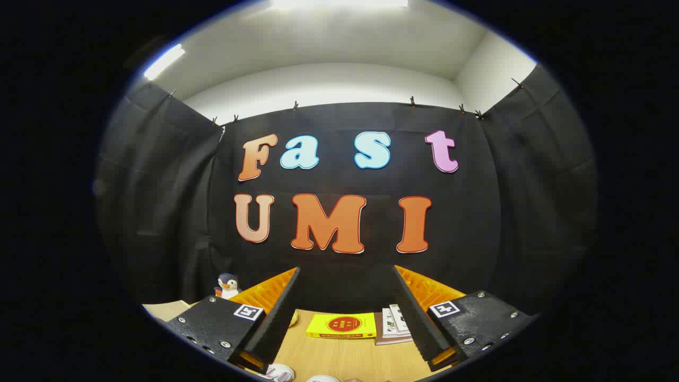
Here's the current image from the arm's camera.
> What's the 3D distance the point at column 432, row 188 to the point at column 398, row 140 (cm)? Format: JSON
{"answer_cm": 32.1}
> Looking at this photo, what's the depth of the point at column 432, row 188 (cm)? Format: JSON
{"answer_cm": 74.3}
> What's the depth of the point at column 250, row 109 in this frame (cm)? Format: JSON
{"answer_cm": 110.0}
> What's the camera depth reading for the point at column 373, row 185 (cm)? Format: JSON
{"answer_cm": 78.6}
> Can you tell how far the point at column 398, row 140 is from the camera (cm)? Format: JSON
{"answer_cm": 80.8}
> From the camera's viewpoint, is the point at column 450, row 257 closer in than the point at column 411, row 78? Format: JSON
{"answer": true}
> Taking depth into account, what's the distance between the point at column 450, row 257 and the point at column 250, row 109 (cm)? Format: JSON
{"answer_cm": 178.3}
